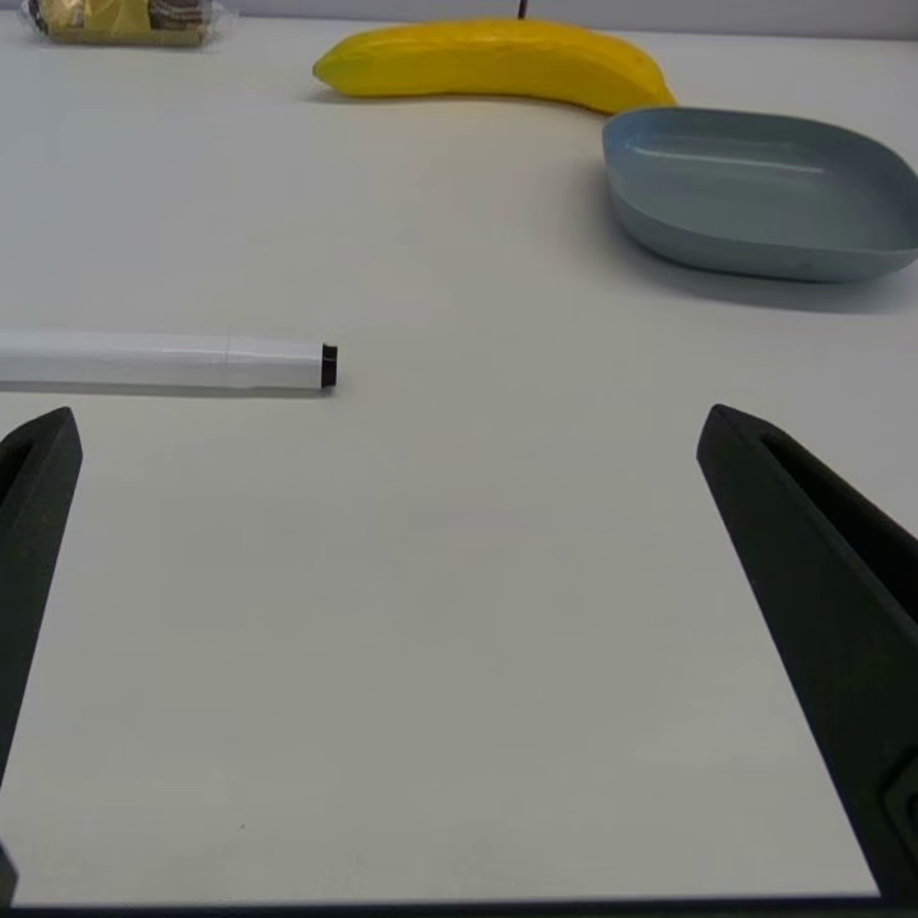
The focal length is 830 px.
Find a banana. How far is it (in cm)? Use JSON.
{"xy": [533, 59], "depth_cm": 45.6}
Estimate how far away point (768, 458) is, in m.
0.10
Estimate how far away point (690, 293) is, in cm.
33.2
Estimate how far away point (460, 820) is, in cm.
17.6
